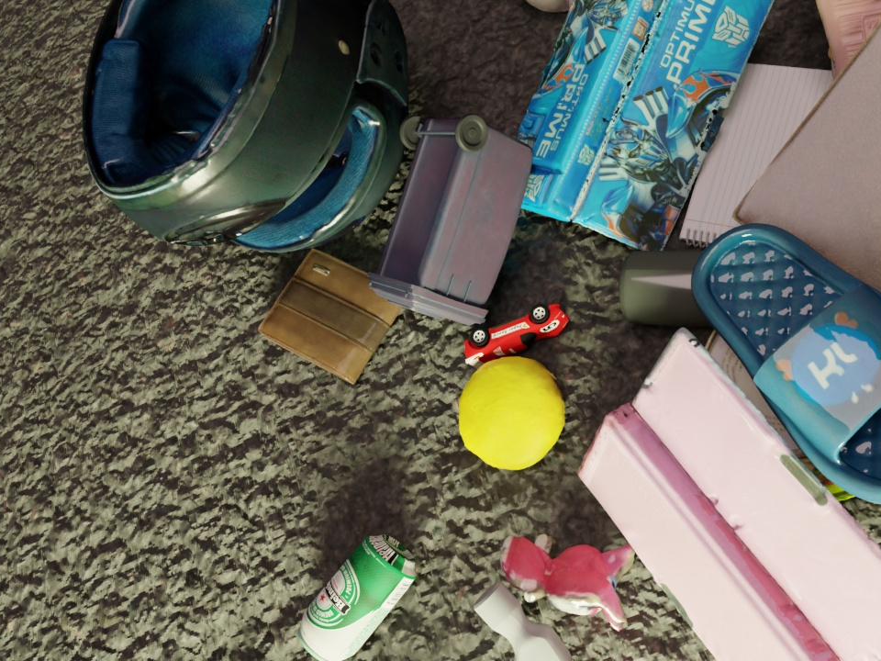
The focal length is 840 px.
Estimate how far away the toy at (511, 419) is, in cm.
69.1
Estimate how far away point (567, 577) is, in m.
0.609
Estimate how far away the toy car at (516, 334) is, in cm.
71.1
